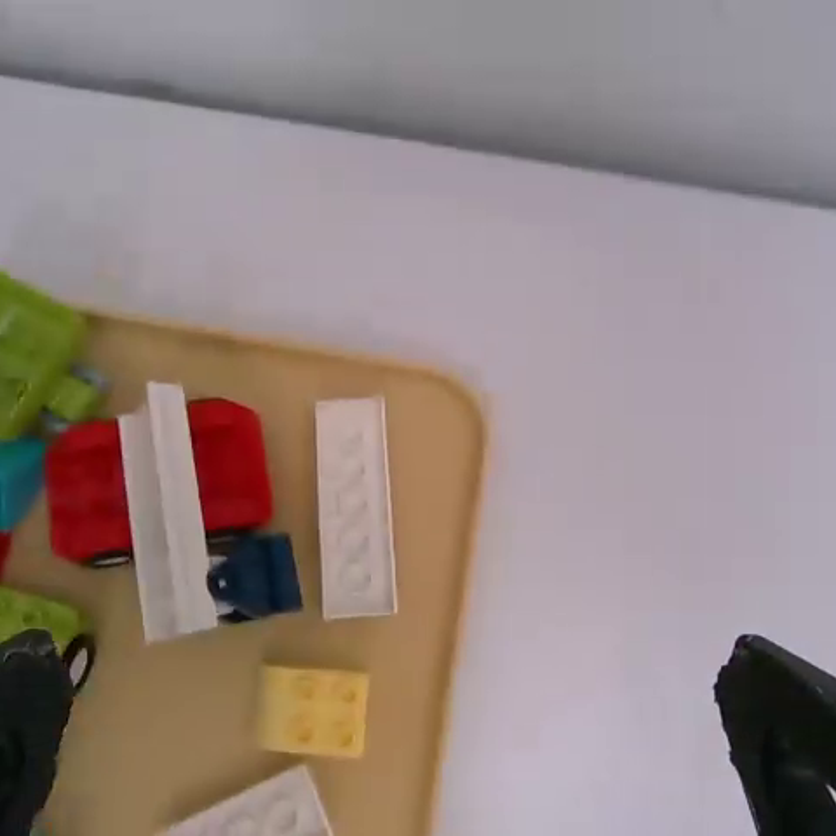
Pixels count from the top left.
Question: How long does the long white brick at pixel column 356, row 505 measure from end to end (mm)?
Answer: 96

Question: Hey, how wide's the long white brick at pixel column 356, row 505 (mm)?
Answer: 32

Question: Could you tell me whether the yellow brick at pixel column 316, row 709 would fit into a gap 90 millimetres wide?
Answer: yep

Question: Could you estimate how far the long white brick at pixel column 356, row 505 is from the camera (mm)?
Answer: 302

